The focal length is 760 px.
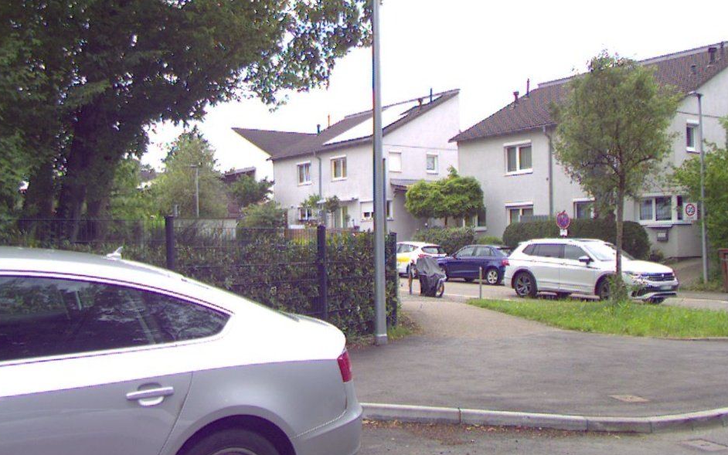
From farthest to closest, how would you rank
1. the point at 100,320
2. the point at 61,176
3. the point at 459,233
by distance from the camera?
the point at 459,233
the point at 61,176
the point at 100,320

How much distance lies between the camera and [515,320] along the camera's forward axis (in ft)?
44.6

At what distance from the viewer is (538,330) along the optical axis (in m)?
11.9

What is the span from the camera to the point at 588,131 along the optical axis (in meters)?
17.1

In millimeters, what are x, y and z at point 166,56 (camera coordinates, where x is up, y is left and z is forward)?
(2386, 2872, 10765)

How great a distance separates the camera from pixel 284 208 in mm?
51219

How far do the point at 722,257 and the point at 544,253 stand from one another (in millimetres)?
7499

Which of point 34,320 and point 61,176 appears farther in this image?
point 61,176

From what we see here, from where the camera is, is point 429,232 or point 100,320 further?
point 429,232

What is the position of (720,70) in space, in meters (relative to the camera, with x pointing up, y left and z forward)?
(6.23, -14.51, 34.01)

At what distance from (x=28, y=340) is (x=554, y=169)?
32.9 meters

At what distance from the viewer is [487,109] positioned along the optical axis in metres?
41.6

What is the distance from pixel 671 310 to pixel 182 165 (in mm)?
46913

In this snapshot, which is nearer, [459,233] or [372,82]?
[372,82]

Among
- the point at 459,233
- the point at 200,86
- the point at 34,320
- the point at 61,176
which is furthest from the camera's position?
the point at 459,233

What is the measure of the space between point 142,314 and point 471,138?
36.5 meters

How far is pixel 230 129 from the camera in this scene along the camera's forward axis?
227 ft

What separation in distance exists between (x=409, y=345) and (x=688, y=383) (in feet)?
10.7

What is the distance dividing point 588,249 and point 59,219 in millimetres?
15192

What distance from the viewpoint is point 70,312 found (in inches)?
173

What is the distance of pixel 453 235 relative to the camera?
113 feet

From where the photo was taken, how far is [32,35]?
22.5 ft

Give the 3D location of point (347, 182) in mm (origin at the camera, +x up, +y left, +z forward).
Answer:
(2603, 1106, 46199)
